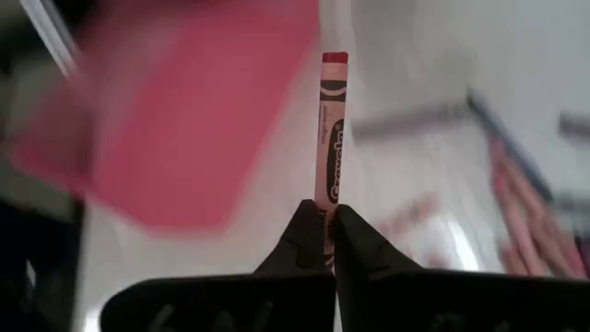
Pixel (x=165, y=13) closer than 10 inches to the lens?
Nope
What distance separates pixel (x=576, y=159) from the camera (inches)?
Maybe 9 inches.
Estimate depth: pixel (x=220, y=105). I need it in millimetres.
294 millimetres from the camera.
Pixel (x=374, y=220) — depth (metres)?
Pixel (x=374, y=220) sits about 0.23 metres away.
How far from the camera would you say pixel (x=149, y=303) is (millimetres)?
The camera is 36 millimetres from pixel (x=149, y=303).
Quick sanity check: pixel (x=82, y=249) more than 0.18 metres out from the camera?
Yep
